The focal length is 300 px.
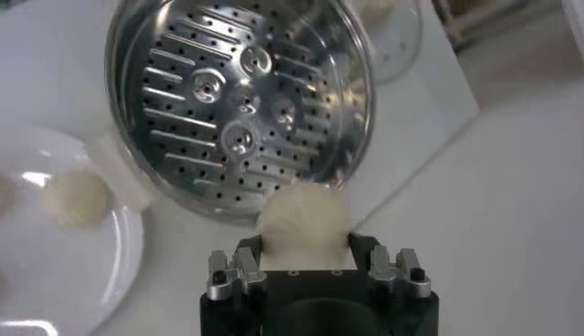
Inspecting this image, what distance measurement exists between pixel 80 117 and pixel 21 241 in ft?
0.618

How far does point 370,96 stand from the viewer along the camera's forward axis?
378 millimetres

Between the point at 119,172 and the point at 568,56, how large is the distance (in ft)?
3.334

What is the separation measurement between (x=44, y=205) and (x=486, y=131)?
2.713 feet

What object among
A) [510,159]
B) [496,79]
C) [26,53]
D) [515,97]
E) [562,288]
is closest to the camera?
[562,288]

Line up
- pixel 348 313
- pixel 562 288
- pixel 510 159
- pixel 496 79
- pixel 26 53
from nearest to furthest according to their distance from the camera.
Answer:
pixel 348 313 < pixel 562 288 < pixel 26 53 < pixel 510 159 < pixel 496 79

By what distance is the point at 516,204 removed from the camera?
42.9 centimetres

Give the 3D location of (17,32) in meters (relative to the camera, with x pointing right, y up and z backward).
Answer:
(-0.384, 0.196, -0.415)

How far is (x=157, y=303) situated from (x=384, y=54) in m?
0.629

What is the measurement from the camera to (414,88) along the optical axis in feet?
2.221

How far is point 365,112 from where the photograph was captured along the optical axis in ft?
1.244

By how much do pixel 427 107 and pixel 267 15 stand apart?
1.500 ft

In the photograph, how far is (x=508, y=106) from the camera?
2.323ft

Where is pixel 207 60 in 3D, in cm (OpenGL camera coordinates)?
(-10.6, 13.8, -36.7)

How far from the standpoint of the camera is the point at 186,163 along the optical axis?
362 millimetres

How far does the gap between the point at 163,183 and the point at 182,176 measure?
75 mm

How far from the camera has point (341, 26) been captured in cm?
37.7

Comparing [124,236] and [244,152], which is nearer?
[244,152]

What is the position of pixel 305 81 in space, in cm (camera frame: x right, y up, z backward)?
(1.5, 12.7, -41.5)

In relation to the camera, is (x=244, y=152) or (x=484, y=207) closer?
(x=244, y=152)

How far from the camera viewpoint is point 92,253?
1.438 feet

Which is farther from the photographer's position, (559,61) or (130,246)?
(559,61)

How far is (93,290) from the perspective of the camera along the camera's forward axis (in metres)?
0.436
